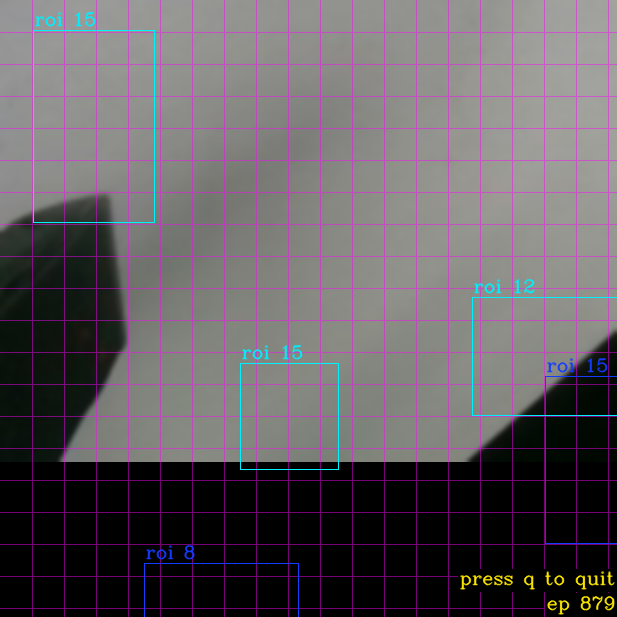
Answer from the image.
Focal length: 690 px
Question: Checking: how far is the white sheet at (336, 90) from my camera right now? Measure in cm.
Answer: From the lens, the white sheet at (336, 90) is about 20.4 centimeters away.

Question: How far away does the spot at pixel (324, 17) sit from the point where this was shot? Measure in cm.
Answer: The spot at pixel (324, 17) lies at roughly 19.6 centimeters from the camera.

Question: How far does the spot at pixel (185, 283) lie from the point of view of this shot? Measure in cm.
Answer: Looking through the camera, the spot at pixel (185, 283) is about 21.9 centimeters away.

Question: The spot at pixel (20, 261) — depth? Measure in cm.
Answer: The distance from the camera to the spot at pixel (20, 261) is 7.9 centimeters.

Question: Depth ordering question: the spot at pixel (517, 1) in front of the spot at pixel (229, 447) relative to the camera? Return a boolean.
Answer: true

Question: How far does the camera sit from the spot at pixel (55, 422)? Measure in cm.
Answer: In camera coordinates, the spot at pixel (55, 422) has a depth of 8.3 centimeters.

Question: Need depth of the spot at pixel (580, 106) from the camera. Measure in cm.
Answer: The camera is separated from the spot at pixel (580, 106) by 21.9 centimeters.

